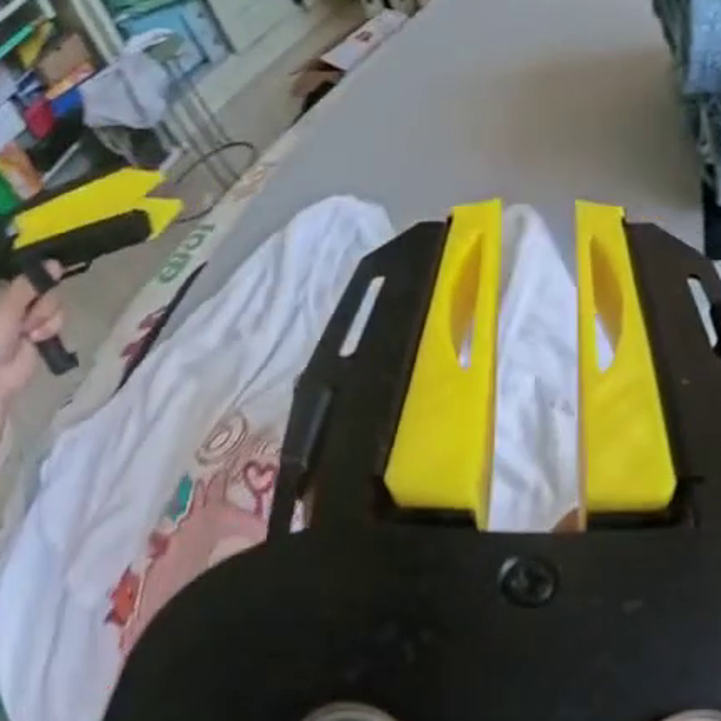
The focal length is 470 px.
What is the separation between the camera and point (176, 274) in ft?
2.11

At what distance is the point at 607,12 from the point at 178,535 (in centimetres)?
87.8

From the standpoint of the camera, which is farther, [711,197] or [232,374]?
[232,374]

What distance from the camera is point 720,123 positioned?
0.26m

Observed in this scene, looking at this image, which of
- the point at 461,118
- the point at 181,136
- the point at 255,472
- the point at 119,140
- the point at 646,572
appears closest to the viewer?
the point at 646,572

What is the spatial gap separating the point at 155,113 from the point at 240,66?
1244mm

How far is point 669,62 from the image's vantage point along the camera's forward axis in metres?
0.41

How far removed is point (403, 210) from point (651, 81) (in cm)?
34.6

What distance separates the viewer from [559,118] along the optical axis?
455 millimetres

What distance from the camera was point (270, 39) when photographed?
2373 millimetres

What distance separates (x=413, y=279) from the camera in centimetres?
9.5

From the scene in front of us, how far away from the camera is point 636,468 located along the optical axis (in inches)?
2.37

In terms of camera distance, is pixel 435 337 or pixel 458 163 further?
pixel 458 163

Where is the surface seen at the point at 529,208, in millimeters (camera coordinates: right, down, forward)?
(156, -141, 410)

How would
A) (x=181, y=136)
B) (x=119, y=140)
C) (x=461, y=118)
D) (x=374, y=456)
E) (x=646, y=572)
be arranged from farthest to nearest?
(x=181, y=136), (x=119, y=140), (x=461, y=118), (x=374, y=456), (x=646, y=572)

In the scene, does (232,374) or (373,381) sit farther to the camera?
(232,374)

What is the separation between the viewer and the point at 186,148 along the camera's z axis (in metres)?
2.20

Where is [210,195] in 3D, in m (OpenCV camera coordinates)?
(-0.639, -0.616, 1.871)

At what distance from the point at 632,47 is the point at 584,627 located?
2.256ft

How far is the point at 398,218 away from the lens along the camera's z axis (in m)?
0.48

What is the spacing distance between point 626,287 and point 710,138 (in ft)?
1.15

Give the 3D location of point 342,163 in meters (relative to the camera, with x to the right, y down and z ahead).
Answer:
(-0.032, -0.246, 0.584)

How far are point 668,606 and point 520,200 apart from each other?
43.6cm
